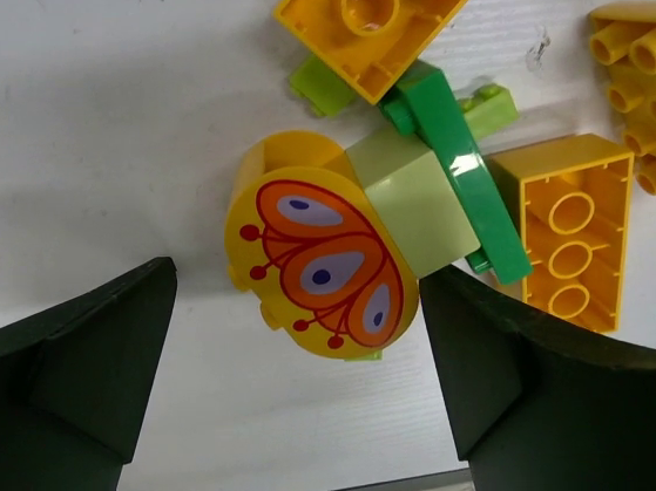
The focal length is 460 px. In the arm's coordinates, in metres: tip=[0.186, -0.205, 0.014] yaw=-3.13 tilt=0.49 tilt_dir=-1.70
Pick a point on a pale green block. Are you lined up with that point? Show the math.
Pale green block: at (414, 203)
Where the gripper would land: (293, 266)
Error right in the picture ≈ 0.029 m
Error up in the picture ≈ 0.032 m
Picture right, in the arm's axes = (cos(yaw), sin(yaw)) = (cos(-3.13), sin(-3.13)) = (-1.000, -0.012)
Picture up, in the arm's axes = (-sin(yaw), cos(yaw)) = (0.012, -1.000)
Move = error right × picture right + error up × picture up = 0.029 × (-1.000, -0.012) + 0.032 × (0.012, -1.000) = (-0.029, -0.032) m
New position = tip + move = (0.186, -0.205) + (-0.029, -0.032) = (0.157, -0.237) m
Distance to move = √((-0.029)² + (-0.032)²) = 0.043 m
Lined up (within 0.02 m)? 0.043 ≥ 0.02, so no
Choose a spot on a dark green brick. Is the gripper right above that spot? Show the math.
Dark green brick: at (467, 181)
Where the gripper would land: (293, 266)
Error right in the picture ≈ 0.042 m
Error up in the picture ≈ 0.038 m
Picture right, in the arm's axes = (cos(yaw), sin(yaw)) = (cos(-3.13), sin(-3.13)) = (-1.000, -0.012)
Picture up, in the arm's axes = (-sin(yaw), cos(yaw)) = (0.012, -1.000)
Move = error right × picture right + error up × picture up = 0.042 × (-1.000, -0.012) + 0.038 × (0.012, -1.000) = (-0.042, -0.039) m
New position = tip + move = (0.186, -0.205) + (-0.042, -0.039) = (0.144, -0.244) m
Distance to move = √((-0.042)² + (-0.039)²) = 0.057 m
Lined up (within 0.02 m)? 0.057 ≥ 0.02, so no
